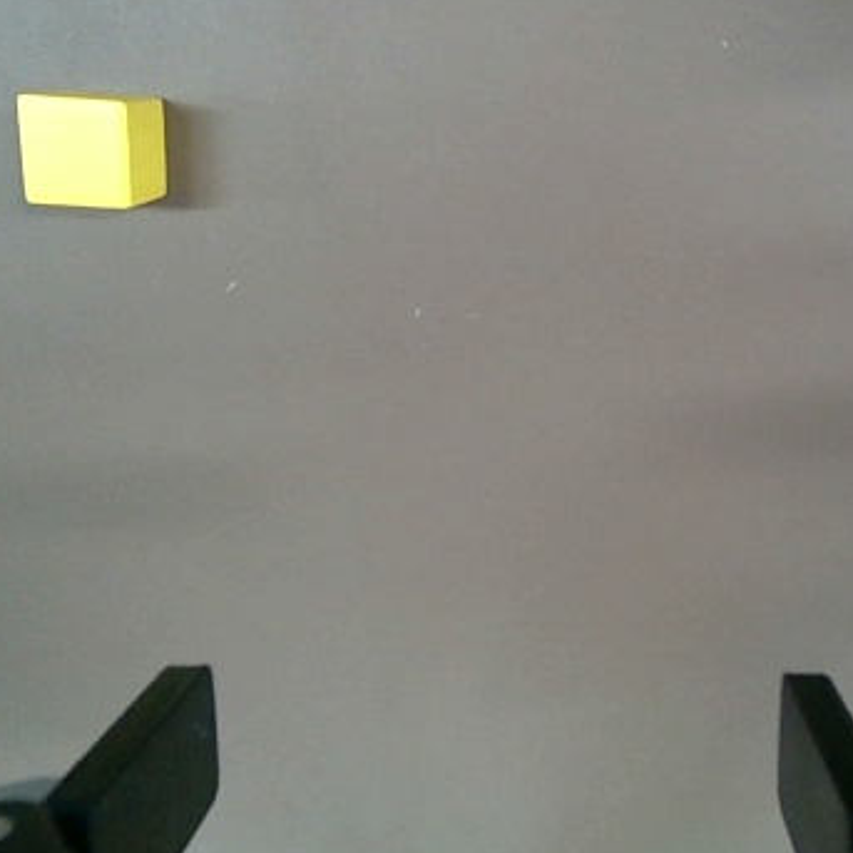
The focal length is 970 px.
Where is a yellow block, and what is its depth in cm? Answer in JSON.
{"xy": [93, 145], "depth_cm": 44.1}
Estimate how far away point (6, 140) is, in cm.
48.6
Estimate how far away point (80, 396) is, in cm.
52.4
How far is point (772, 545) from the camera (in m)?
0.562
